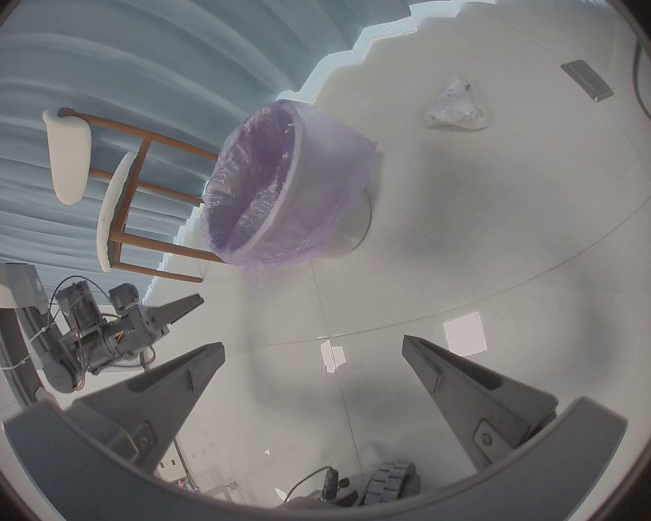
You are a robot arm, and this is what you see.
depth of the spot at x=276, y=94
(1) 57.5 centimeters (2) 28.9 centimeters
1
